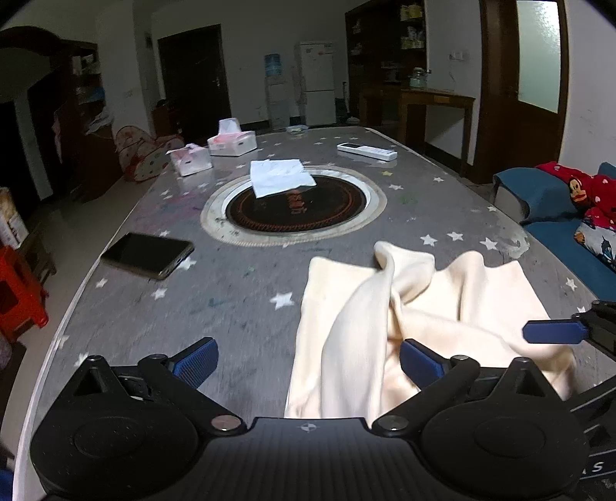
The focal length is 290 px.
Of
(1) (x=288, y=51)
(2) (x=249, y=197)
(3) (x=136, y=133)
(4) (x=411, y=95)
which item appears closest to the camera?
(2) (x=249, y=197)

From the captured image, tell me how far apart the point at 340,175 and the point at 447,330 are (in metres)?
0.431

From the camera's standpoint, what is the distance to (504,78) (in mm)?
1542

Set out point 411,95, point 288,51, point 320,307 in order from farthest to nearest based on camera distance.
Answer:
point 288,51
point 411,95
point 320,307

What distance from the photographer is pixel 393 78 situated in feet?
10.036

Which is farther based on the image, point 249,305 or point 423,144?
point 423,144

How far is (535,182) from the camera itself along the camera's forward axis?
886mm

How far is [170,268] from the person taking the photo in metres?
0.332

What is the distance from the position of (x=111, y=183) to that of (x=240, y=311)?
397.6cm

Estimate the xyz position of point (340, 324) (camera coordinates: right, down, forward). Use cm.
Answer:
(1.9, 3.3, 17.6)

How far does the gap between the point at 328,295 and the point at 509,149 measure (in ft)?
8.348

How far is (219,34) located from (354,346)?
16.696 ft

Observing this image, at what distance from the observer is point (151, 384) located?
0.246 ft

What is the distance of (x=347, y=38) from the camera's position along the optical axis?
11.925 ft

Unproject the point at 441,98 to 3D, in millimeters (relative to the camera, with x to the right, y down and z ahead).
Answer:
(1046, -1370, 1789)

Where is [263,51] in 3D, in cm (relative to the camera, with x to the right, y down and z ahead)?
(-74.3, -351.1, 355.4)

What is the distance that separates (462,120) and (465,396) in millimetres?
2786

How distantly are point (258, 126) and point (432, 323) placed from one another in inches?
192.16

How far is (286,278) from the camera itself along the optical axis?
310 millimetres

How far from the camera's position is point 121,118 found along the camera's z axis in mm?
2908

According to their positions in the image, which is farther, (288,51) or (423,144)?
(288,51)

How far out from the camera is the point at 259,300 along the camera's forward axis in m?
0.286

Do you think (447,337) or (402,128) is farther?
(402,128)
